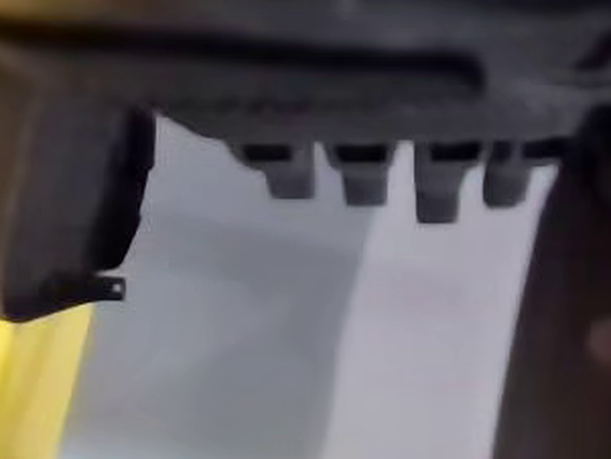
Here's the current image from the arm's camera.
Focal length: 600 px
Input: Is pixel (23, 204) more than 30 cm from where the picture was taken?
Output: no
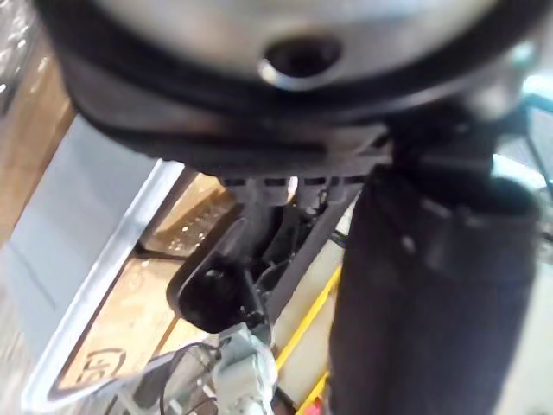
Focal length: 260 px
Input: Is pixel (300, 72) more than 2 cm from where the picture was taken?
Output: yes
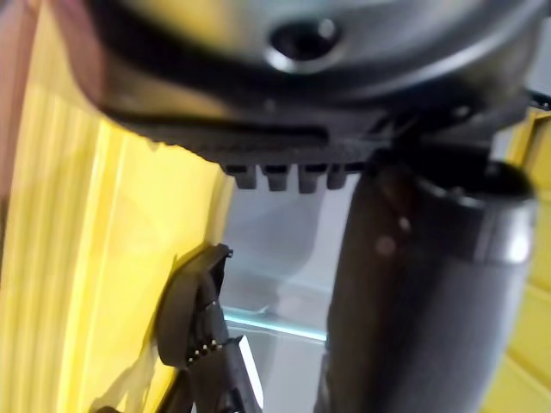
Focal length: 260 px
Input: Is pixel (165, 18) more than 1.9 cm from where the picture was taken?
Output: yes
